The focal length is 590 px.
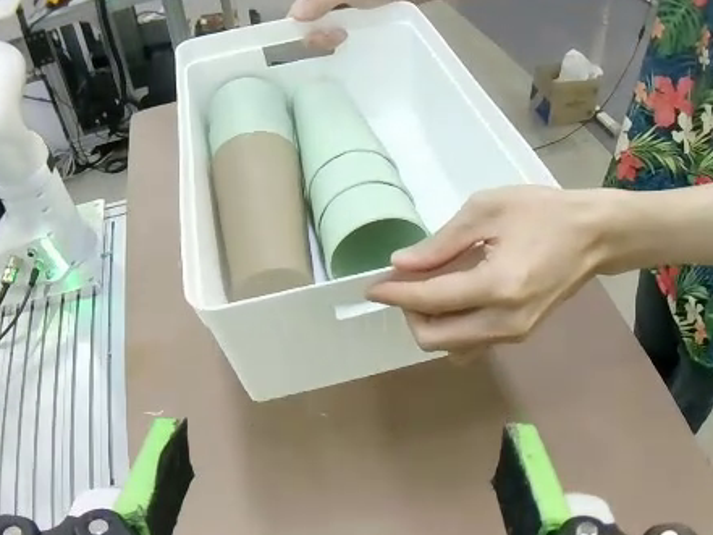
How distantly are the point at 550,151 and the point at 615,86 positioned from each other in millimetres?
793

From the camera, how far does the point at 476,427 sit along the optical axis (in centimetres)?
58.3

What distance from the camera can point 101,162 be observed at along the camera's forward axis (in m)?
2.44

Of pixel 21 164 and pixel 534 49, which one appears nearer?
pixel 21 164

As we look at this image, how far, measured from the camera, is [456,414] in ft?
1.95

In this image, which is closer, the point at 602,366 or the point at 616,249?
the point at 616,249

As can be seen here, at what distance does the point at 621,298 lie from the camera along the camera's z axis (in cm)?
182.4

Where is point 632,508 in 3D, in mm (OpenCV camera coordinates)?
(282, 241, 504)

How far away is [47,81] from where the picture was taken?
2124mm

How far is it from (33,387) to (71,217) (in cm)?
30.9

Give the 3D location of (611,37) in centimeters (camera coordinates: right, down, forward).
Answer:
(160.5, -139.7, 314.8)

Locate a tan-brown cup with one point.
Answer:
(261,228)

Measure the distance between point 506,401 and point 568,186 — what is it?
1.81 meters

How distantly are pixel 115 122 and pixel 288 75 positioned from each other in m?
2.25

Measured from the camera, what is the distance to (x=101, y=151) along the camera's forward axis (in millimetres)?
2490

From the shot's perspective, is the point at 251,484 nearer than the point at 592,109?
Yes

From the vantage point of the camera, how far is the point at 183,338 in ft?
2.22

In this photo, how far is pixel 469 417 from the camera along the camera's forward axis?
590 mm
